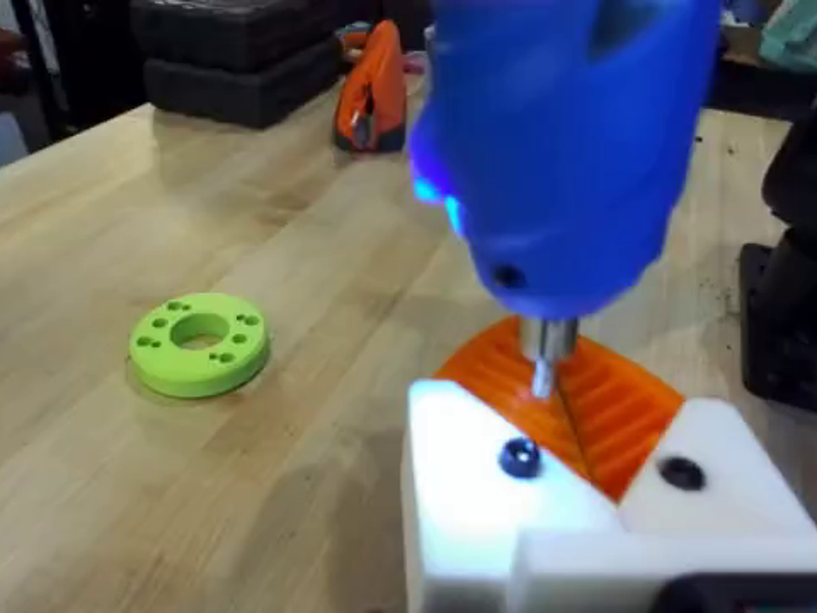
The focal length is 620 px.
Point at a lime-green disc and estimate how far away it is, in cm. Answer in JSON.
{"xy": [199, 341], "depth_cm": 42.6}
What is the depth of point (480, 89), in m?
0.093
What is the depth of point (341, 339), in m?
0.438
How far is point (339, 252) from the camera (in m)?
0.528
